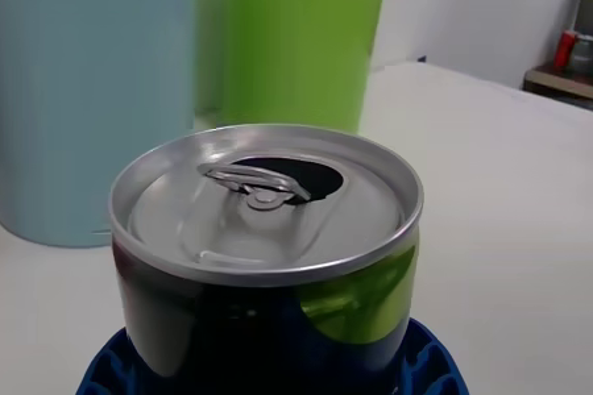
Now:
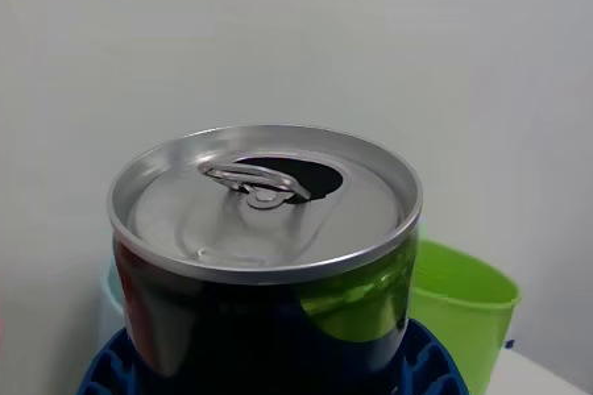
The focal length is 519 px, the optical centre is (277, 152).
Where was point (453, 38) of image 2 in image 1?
out of view
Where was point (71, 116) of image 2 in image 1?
out of view
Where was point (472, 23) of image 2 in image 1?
out of view
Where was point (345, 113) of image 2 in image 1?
out of view
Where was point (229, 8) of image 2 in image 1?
out of view
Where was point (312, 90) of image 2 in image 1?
out of view
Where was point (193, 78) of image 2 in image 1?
out of view
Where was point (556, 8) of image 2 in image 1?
out of view
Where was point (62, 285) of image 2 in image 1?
out of view
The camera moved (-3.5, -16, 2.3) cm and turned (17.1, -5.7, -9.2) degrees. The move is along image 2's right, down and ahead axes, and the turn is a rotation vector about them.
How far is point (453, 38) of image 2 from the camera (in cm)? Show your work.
Match in image 1: out of view, so can't triangulate
Depth by eye ≈ 57.0 cm
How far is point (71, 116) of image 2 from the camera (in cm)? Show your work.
Match in image 1: out of view, so can't triangulate
Depth by eye ≈ 35.7 cm
